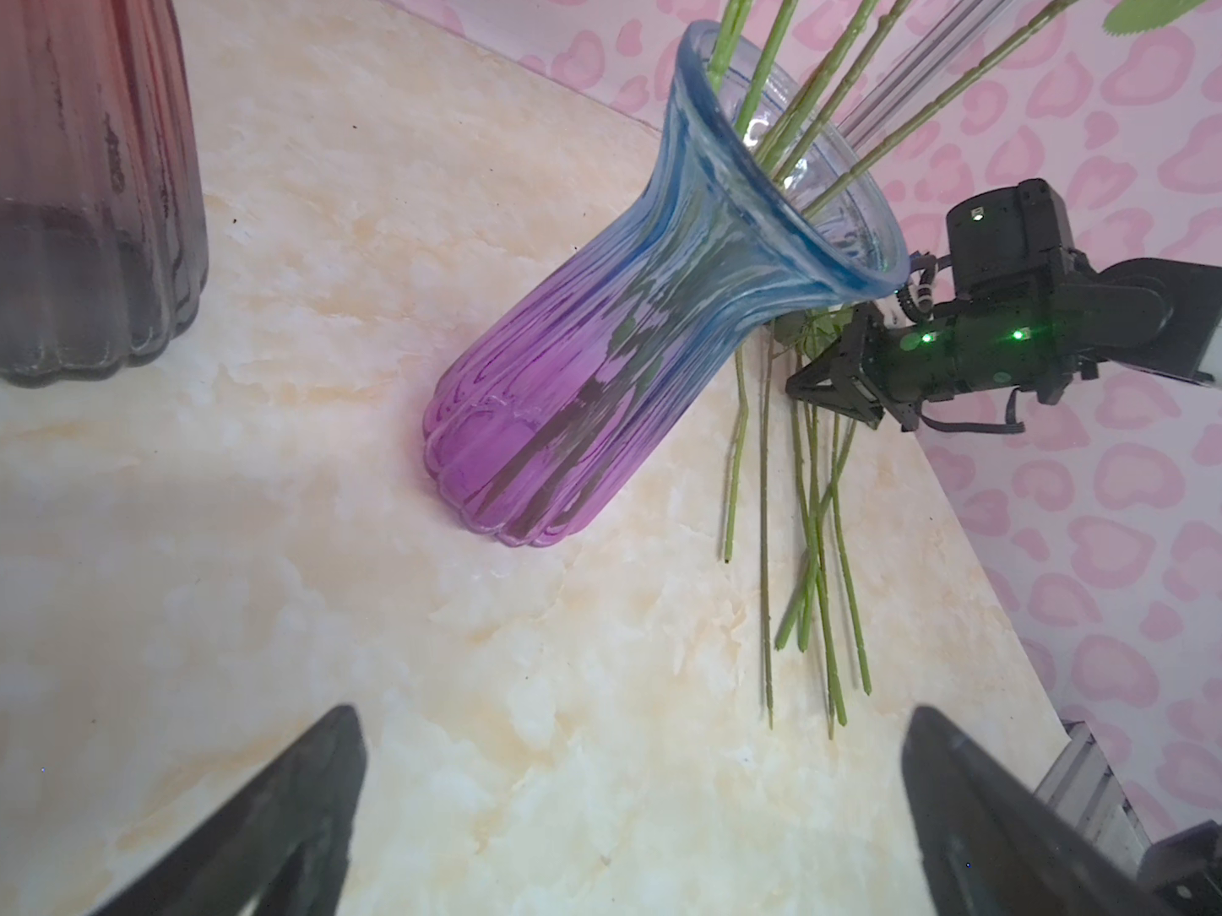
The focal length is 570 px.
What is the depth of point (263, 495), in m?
0.246
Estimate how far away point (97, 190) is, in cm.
17.0
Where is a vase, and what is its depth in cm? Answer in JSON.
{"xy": [573, 385], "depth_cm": 23.1}
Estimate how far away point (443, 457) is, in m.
0.275
